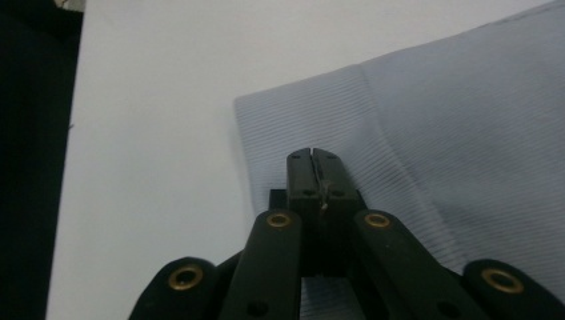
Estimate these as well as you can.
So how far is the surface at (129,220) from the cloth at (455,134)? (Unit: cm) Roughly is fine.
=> Roughly 14 centimetres.
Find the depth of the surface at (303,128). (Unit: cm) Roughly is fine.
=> I'd say 12 centimetres.
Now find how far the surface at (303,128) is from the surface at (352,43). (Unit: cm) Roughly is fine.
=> Somewhere around 7 centimetres.
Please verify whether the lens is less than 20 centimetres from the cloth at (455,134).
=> yes
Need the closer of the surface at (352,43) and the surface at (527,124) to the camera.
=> That would be the surface at (527,124).
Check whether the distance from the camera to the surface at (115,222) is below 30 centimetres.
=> yes
